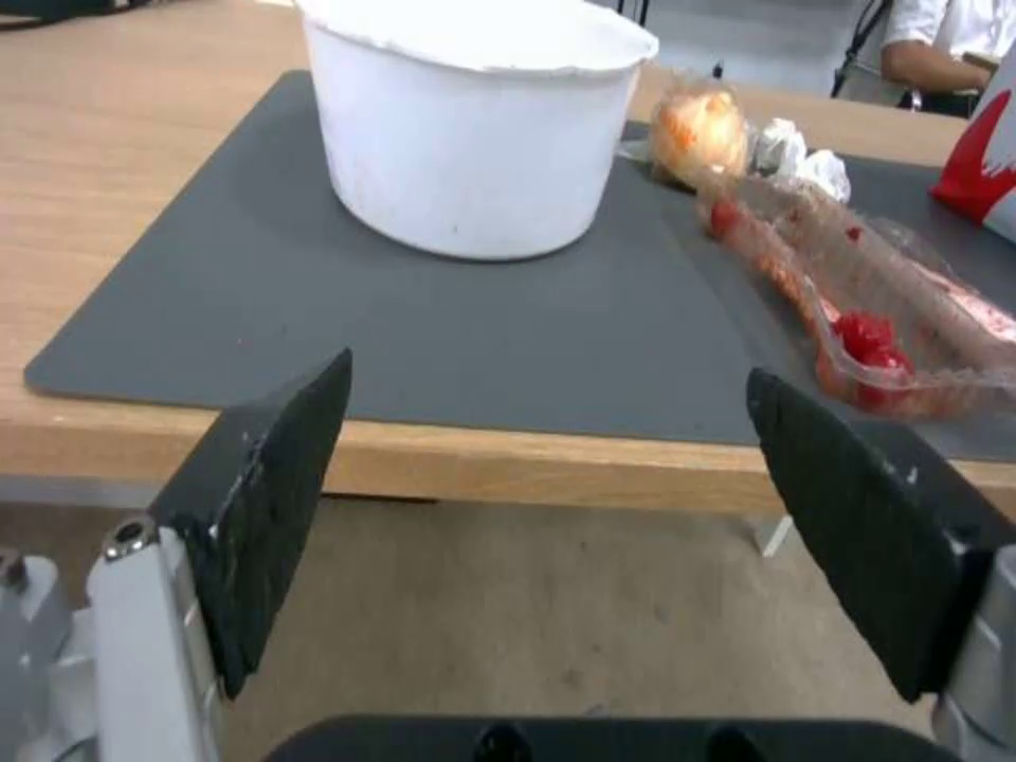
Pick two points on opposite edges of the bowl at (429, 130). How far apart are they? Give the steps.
True size ≈ 18.4 cm
Endpoints: (321, 130), (621, 130)
Size in the image = 621 - 321 = 300 px
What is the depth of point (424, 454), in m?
0.227
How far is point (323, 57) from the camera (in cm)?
27.6
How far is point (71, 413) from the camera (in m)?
0.212
